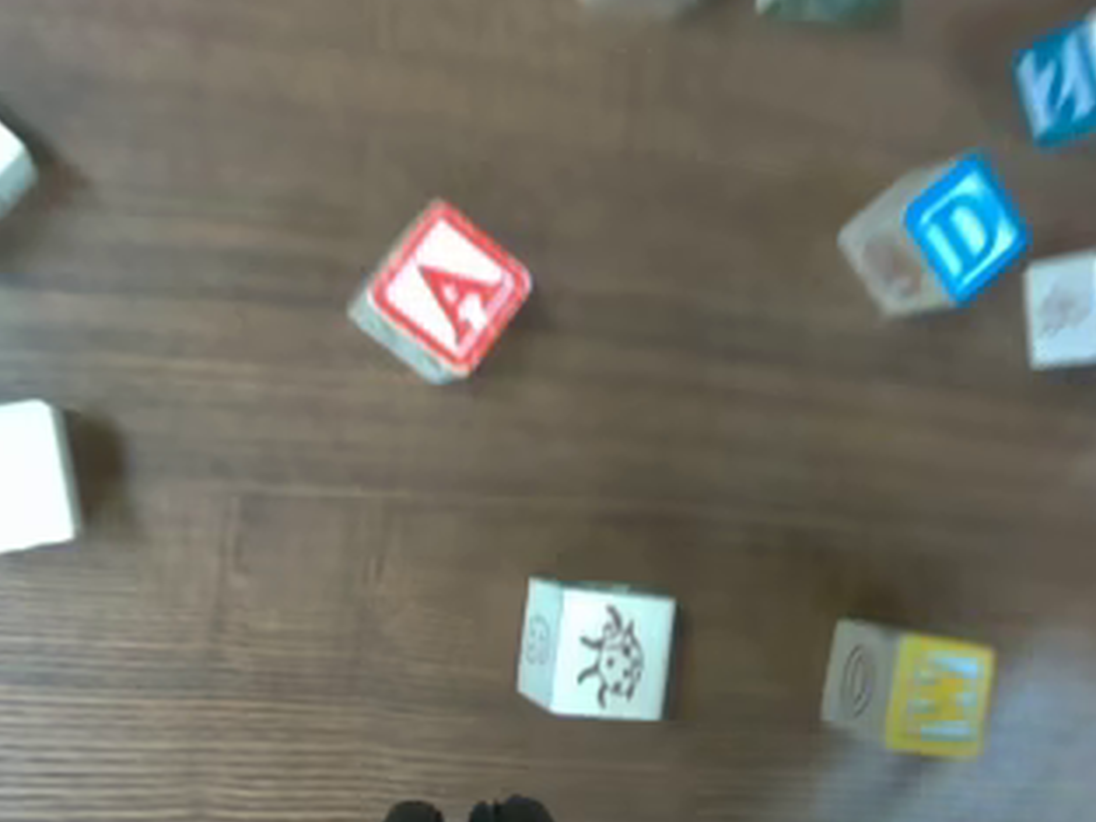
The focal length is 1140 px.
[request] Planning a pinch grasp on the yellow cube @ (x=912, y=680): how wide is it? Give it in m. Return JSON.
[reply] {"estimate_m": 0.042}
